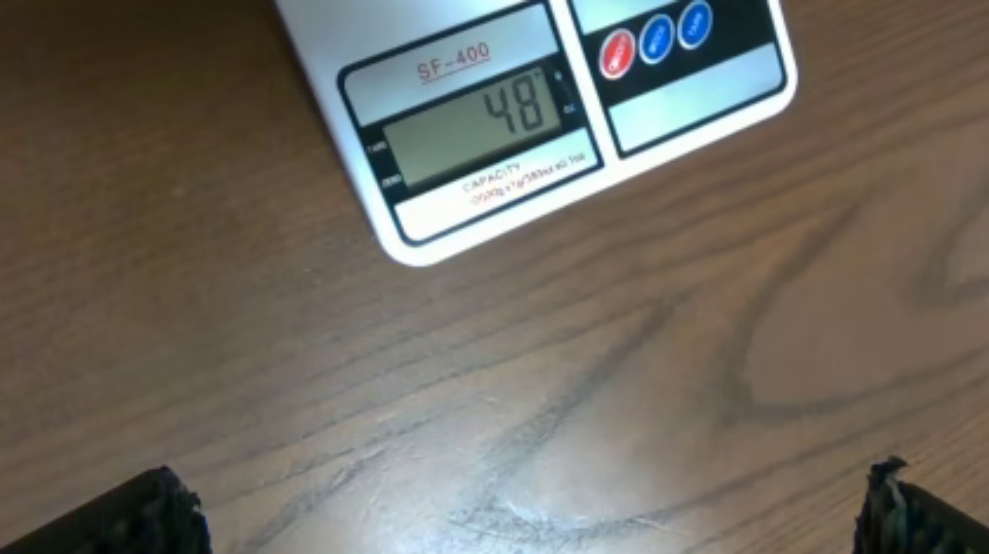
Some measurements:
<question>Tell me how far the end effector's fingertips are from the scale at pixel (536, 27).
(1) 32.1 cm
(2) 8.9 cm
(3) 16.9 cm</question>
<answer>(3)</answer>
